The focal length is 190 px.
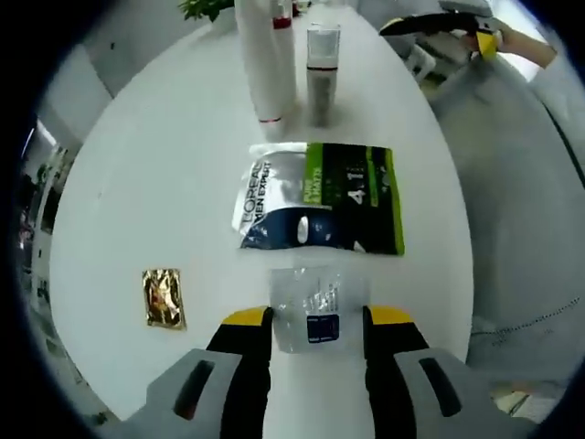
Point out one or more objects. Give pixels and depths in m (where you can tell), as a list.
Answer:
- white oval table (146, 165)
- red band (282, 23)
- small gold foil sachet (164, 298): 0.148 m
- grey cylindrical bottle (323, 69): 0.129 m
- dark label (324, 329): 0.118 m

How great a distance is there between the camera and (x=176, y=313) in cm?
14.5

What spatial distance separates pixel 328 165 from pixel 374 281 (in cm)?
11.7

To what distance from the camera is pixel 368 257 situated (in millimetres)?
163

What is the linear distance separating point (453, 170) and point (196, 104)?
40.2cm

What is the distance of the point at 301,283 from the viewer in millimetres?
127

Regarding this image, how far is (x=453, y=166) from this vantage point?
19.5cm

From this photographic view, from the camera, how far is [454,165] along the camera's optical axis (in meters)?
0.20

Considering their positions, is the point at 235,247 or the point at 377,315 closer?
the point at 377,315

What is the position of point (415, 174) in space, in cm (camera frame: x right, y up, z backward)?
(11.7, 5.7, -19.0)

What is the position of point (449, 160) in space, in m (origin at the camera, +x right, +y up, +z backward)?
(0.183, 0.086, -0.198)

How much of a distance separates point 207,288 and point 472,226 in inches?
11.61

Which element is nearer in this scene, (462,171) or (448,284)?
(448,284)

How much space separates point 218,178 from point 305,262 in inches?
5.03

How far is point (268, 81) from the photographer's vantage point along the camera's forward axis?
0.13m

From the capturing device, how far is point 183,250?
0.17 metres

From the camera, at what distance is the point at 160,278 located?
0.507ft

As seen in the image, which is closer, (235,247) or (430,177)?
(235,247)
